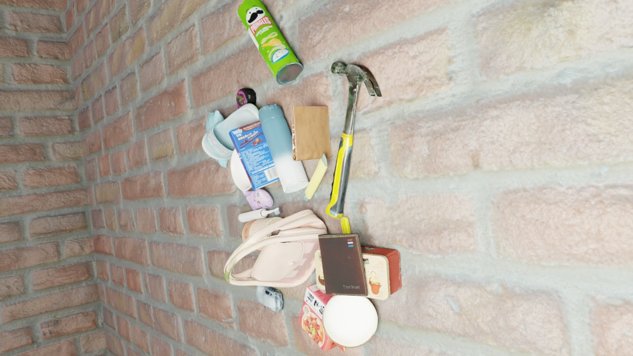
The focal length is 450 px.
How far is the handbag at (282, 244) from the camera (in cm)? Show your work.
Edges: (225, 280), (327, 229)
Real span across the line of sight ≈ 25.3 cm
Apparent span = √((327 - 225)² + (280 - 229)²) = 114 px
Distance from the camera = focal length × real span / apparent span = 450 × 25.3 / 114 = 99.9 cm
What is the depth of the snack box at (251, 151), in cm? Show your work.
Edges: (244, 125), (265, 186)
Real span across the line of sight ≈ 15.8 cm
Apparent span = √((265 - 244)² + (186 - 125)²) = 65 px
Distance from the camera = focal length × real span / apparent span = 450 × 15.8 / 65 = 109.4 cm
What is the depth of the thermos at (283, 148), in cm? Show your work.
Edges: (267, 105), (298, 191)
Real span across the line of sight ≈ 21.7 cm
Apparent span = √((298 - 267)² + (191 - 105)²) = 91 px
Distance from the camera = focal length × real span / apparent span = 450 × 21.7 / 91 = 107.3 cm
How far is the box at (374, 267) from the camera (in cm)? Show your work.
Edges: (315, 272), (400, 272)
Real span across the line of sight ≈ 17.2 cm
Apparent span = 400 - 315 = 85 px
Distance from the camera = focal length × real span / apparent span = 450 × 17.2 / 85 = 91.1 cm
